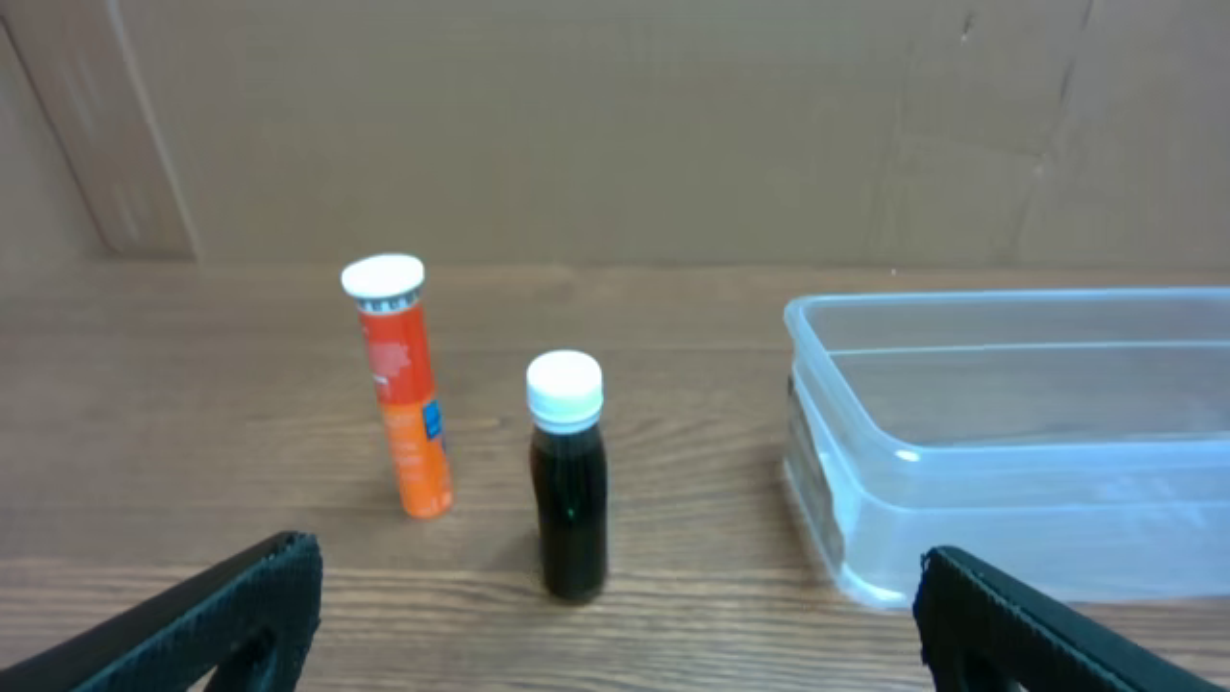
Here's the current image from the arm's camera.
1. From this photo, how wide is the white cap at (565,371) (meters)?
0.029 meters
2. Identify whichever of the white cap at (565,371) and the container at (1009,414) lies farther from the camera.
The container is more distant.
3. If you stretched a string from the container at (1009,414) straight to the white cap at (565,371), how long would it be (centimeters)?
My estimate is 29.1 centimeters.
